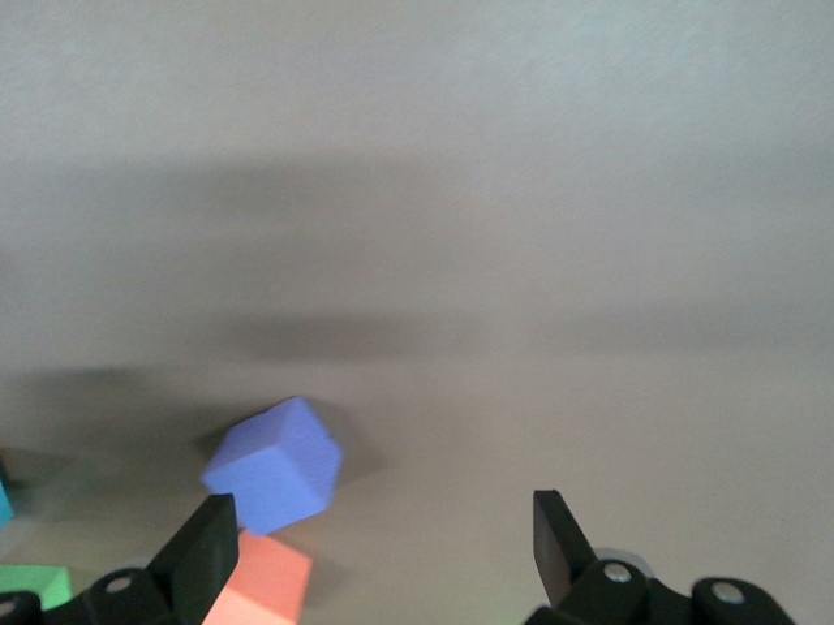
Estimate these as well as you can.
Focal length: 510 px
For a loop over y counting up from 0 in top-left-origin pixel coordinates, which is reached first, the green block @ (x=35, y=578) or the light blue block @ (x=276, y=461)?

the light blue block

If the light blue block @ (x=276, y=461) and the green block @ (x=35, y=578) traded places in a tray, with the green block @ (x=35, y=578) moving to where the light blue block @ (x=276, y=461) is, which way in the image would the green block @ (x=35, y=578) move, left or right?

right

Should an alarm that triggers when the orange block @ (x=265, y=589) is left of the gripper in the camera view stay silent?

no

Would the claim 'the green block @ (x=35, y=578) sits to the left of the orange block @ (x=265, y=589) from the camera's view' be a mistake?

no

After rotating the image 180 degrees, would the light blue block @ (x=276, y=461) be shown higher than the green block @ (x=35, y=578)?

no

